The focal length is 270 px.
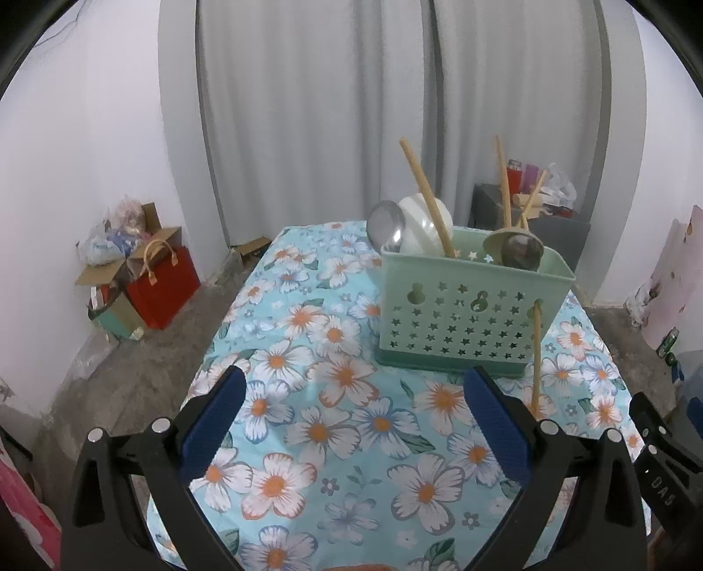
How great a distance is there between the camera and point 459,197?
1.183 m

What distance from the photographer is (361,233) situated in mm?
496

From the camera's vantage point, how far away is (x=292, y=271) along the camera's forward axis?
1.413ft

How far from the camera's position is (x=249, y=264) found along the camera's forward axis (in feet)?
4.593

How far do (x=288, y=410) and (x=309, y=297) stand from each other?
0.168 m

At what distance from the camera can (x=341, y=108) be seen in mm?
974

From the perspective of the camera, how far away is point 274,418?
0.237 metres

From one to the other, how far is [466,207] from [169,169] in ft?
4.697

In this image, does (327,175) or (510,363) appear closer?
(510,363)

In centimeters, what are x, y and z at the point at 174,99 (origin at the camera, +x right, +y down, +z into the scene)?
(-79.2, -87.9, 76.0)

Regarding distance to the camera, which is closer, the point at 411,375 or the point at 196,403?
the point at 196,403

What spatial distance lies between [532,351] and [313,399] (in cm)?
24.1

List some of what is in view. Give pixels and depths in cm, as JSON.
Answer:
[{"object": "white spoon", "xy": [424, 224], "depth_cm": 24.9}, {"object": "mint green perforated basket", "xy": [466, 316], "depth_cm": 23.6}, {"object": "floral cloth", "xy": [333, 421], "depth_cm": 23.7}, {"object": "metal spoon", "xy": [386, 226], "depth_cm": 26.4}]

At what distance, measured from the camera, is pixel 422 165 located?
104.4cm

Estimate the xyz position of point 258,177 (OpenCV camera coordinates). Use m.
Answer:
(-0.476, -0.601, 1.215)

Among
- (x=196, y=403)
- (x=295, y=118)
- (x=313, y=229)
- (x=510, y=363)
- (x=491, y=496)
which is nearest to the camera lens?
(x=196, y=403)

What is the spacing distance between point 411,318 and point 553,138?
143.4 centimetres

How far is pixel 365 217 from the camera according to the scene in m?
1.318
